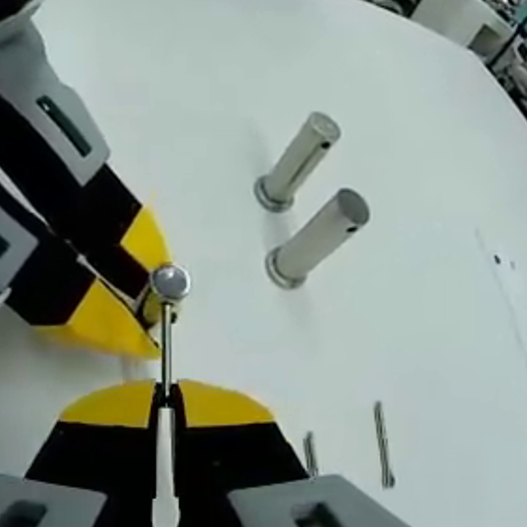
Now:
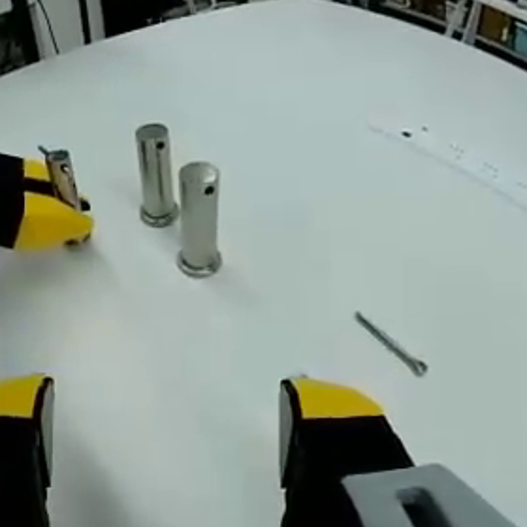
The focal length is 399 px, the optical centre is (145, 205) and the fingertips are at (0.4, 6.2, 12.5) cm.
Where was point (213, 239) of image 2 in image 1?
[315, 263]
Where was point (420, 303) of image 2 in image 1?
[422, 423]
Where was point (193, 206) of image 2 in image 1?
[324, 229]
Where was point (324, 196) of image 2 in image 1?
[412, 273]
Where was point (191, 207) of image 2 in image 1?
[321, 228]
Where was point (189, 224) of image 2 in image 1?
[306, 239]
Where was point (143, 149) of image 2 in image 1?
[308, 136]
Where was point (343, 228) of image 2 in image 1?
[409, 315]
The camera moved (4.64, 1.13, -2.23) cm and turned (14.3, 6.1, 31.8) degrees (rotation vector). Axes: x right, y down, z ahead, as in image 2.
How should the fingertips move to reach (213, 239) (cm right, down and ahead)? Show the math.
Same point in image 1: (315, 263)
Lens distortion: too large to triangulate
Estimated depth ≈ 21.3 cm
Right of the camera = (x − centre x) × depth / focal length = (213 − 145) × 21.3 / 399 = 3.6 cm
Down from the camera = (y − centre y) × depth / focal length = (239 − 205) × 21.3 / 399 = 1.8 cm
From the fingertips = (right, down, depth) − fingertips = (3.6, 1.8, 21.3) − (0.4, 6.2, 12.5) = (3.2, -4.4, 8.8) cm
Would the fingertips close on that exact spot? no
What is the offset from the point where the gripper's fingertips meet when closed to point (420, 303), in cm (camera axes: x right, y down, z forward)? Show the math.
Same point in image 1: (422, 423)
Lens distortion: too large to triangulate
Estimated depth ≈ 18.6 cm
Right of the camera ≈ 16.0 cm
Down from the camera ≈ 5.7 cm
From the fingertips = (right, down, depth) − fingertips = (16.0, 5.7, 18.6) − (0.4, 6.2, 12.5) = (15.6, -0.5, 6.1) cm
Would the fingertips close on that exact spot? no
